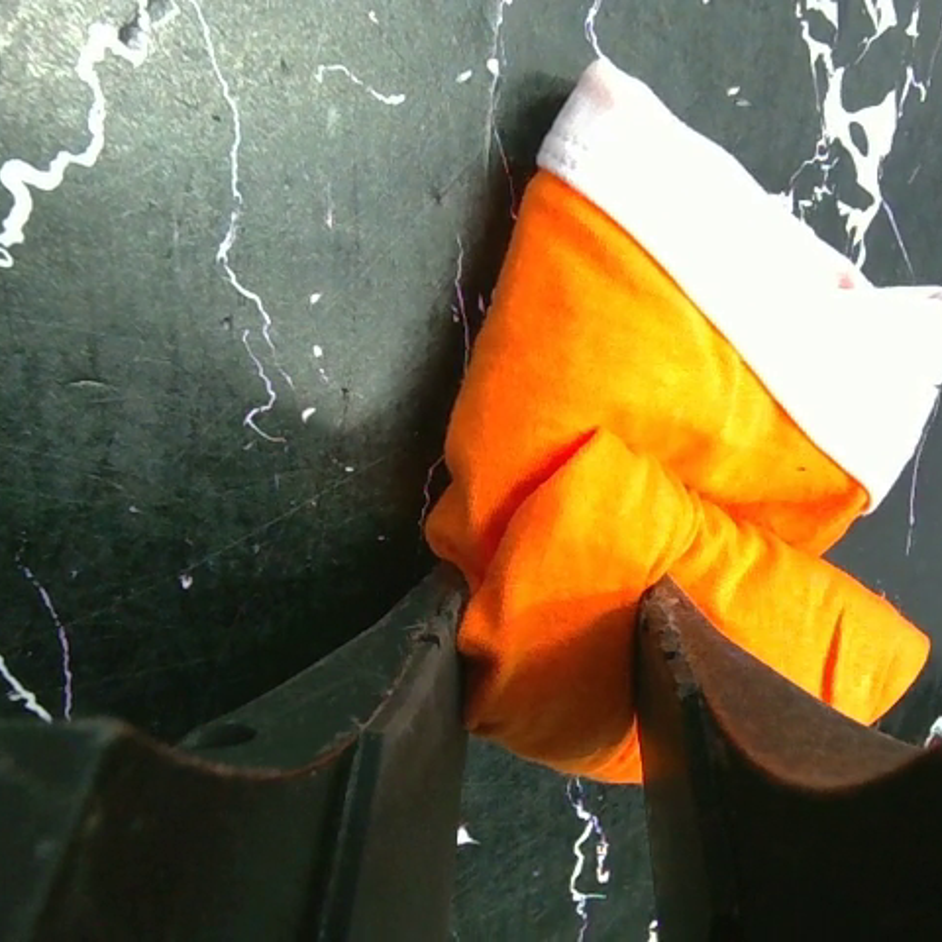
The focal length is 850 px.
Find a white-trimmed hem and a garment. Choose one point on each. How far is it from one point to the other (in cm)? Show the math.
White-trimmed hem: at (840, 342), depth: about 14.3 cm
Garment: at (703, 381), depth: about 13.3 cm
Gap across the image: about 2.6 cm
Depth gap = 14.3 - 13.3 = 1.0 cm
Straight-line distance = sqrt(gap across the image^2 + depth gap^2) = sqrt(2.6^2 + 1.0^2) = 2.8 cm
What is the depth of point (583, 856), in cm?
19.7
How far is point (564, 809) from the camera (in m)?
0.188
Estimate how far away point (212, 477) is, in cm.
11.9
